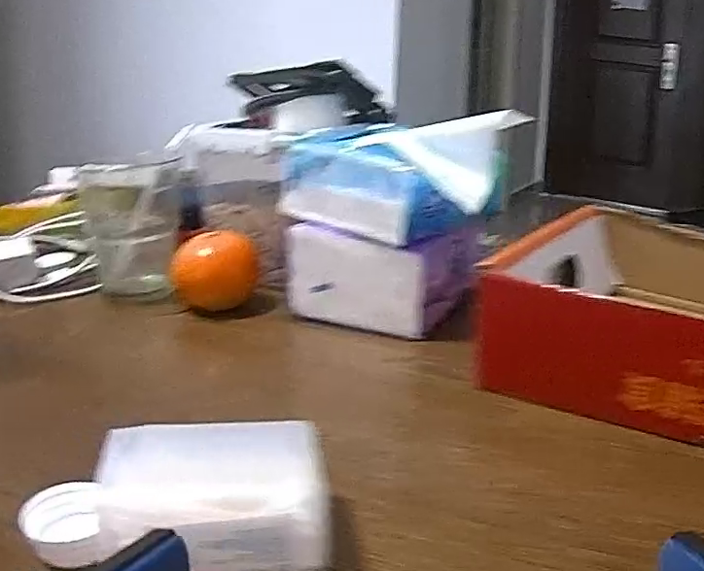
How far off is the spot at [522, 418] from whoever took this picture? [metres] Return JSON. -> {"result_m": 0.370}
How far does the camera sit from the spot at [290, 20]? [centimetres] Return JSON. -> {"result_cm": 284.4}
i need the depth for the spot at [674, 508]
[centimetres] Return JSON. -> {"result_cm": 28.8}
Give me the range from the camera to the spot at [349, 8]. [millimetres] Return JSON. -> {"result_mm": 2725}
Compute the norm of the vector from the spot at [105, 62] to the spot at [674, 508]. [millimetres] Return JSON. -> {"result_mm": 3571}
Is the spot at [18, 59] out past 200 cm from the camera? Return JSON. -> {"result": true}
